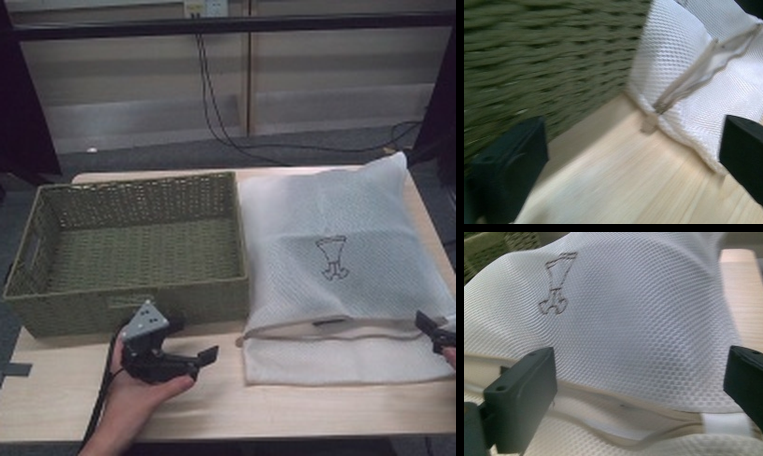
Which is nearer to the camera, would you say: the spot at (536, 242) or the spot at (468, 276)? The spot at (468, 276)
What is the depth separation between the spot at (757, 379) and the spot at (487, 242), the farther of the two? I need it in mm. 244 mm
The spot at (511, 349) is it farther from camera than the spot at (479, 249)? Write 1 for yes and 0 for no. 0
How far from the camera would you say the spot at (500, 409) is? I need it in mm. 64 mm
